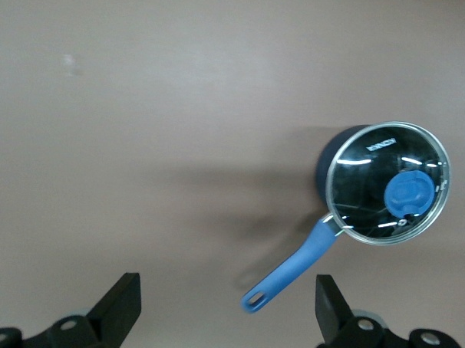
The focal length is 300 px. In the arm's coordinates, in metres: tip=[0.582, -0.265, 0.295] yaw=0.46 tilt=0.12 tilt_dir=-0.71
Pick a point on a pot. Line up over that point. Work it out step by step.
Pot: pixel (360, 172)
Where the gripper would land: (231, 168)
Error right in the image ~ 0.166 m
Error up in the image ~ 0.008 m
Image right, in the arm's axes = (cos(yaw), sin(yaw)) = (cos(0.46), sin(0.46)) = (0.896, 0.444)
Image up, in the arm's axes = (-sin(yaw), cos(yaw)) = (-0.444, 0.896)
Move = error right * image right + error up * image up = 0.166 * (0.896, 0.444) + 0.008 * (-0.444, 0.896) = (0.145, 0.081) m
Target = tip + move = (0.582, -0.265) + (0.145, 0.081) = (0.727, -0.184) m
Length of the move = sqrt(0.145**2 + 0.081**2) = 0.166 m
Lined up already (within 0.02 m)? 0.166 >= 0.02, so no
